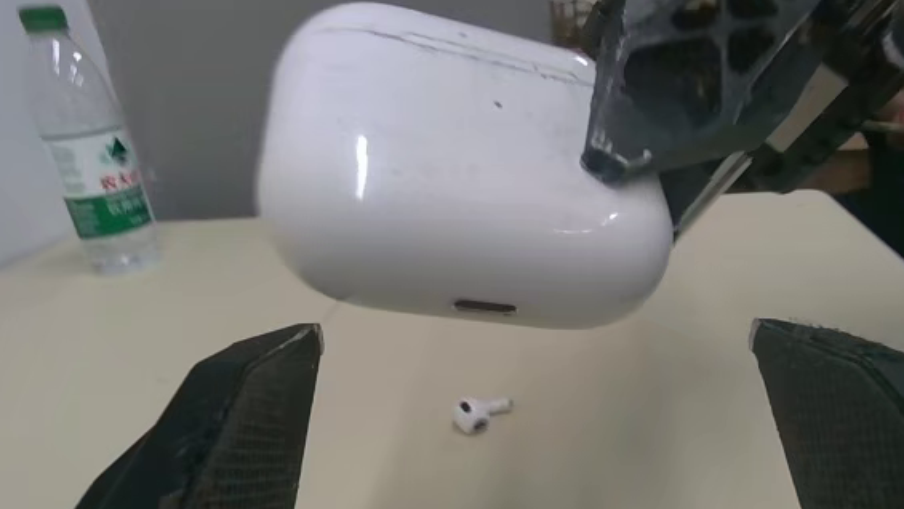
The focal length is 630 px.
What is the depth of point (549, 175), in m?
0.090
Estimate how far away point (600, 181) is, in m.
0.092
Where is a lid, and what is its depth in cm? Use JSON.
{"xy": [36, 18], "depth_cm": 53.2}
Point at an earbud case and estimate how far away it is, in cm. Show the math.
Pixel: (428, 188)
Endpoints: (264, 137), (664, 201)
Apparent size = sqrt((664 - 264)^2 + (201 - 137)^2) = 405 px
Actual size ≈ 5.8 cm
Depth = focal length * actual size / apparent size = 630 * 5.8 / 405 = 9.0 cm
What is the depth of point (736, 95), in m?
0.096
